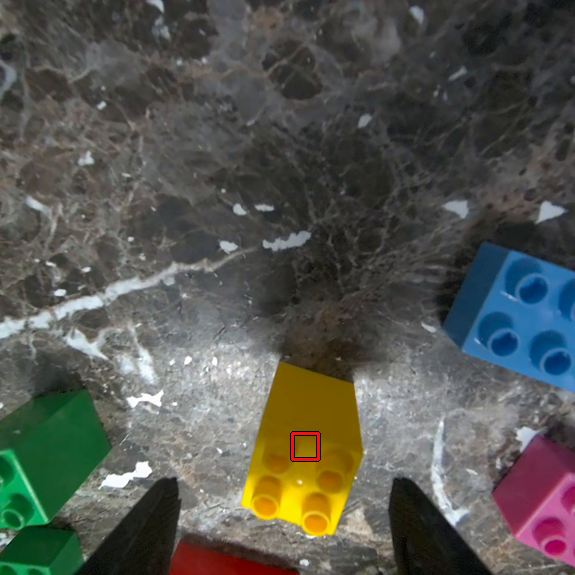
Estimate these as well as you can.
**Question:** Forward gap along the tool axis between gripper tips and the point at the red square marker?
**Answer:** about 0.8 centimeters

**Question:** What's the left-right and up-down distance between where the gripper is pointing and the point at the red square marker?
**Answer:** 0.6 centimeters to the right, 0.7 centimeters up

